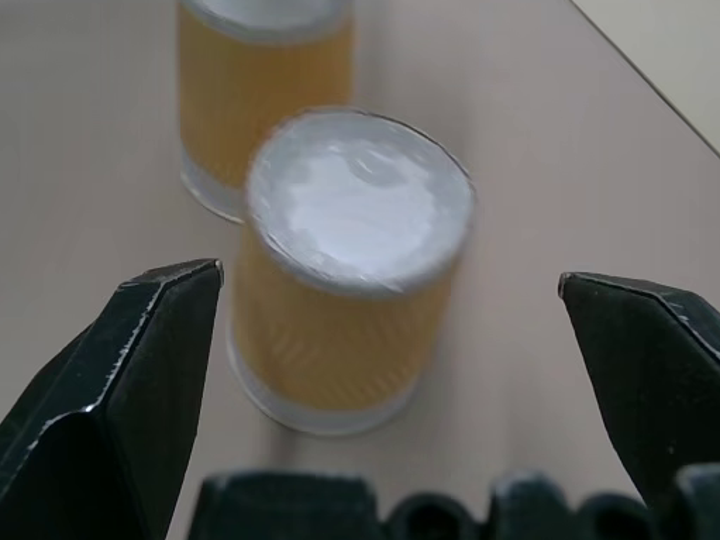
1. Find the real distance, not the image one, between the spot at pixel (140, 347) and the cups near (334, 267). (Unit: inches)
2.4 in
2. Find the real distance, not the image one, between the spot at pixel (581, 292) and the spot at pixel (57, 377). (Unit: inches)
3.2 in
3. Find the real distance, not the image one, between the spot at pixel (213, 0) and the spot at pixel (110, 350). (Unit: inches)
5.0 in
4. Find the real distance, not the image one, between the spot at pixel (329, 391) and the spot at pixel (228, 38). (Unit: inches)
4.1 in
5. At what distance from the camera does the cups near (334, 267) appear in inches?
4.8 in
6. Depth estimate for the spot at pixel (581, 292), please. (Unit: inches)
3.9 in
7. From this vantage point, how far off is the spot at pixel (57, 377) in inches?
2.4 in
